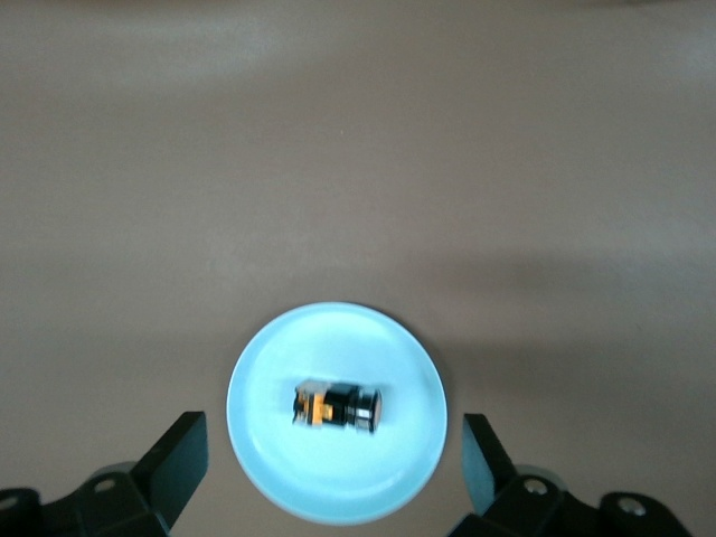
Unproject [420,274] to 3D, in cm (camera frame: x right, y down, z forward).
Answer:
(5.0, 0.1, 36.9)

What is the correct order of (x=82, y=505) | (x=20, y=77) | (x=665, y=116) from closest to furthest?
1. (x=82, y=505)
2. (x=665, y=116)
3. (x=20, y=77)

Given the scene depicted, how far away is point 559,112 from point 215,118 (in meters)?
0.29

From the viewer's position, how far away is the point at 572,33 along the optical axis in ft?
1.15

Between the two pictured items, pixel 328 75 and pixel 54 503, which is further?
pixel 328 75

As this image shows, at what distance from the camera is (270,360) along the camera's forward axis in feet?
1.24

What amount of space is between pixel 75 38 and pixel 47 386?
327mm

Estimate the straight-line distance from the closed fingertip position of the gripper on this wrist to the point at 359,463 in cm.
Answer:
23.2

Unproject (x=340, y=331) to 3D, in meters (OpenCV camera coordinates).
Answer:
(-0.018, 0.050, 0.369)

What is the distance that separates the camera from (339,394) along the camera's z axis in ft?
1.14

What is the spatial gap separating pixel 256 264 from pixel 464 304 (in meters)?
0.18

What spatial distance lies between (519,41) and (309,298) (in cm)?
27.8

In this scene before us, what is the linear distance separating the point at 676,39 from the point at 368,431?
15.60 inches

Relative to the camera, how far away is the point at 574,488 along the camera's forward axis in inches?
14.06

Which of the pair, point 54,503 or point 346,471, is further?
point 346,471

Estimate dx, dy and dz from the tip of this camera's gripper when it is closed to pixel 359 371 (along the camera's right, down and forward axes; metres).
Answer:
(0.009, 0.022, 0.204)

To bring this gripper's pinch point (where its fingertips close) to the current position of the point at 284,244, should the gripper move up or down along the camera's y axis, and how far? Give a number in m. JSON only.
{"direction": "up", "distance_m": 0.088}

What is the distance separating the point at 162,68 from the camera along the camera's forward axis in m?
0.39

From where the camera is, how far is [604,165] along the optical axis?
35.0 centimetres

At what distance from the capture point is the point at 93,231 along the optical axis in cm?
40.0

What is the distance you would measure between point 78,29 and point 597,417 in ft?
1.88

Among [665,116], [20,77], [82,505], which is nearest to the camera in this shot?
[82,505]

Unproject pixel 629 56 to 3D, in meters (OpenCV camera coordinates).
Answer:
(0.216, -0.175, 0.347)

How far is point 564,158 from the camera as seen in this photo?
35.4 centimetres

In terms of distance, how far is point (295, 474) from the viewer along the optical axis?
37.9 centimetres

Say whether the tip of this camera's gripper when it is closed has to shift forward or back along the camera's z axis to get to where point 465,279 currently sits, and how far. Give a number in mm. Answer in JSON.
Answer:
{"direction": "forward", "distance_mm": 200}
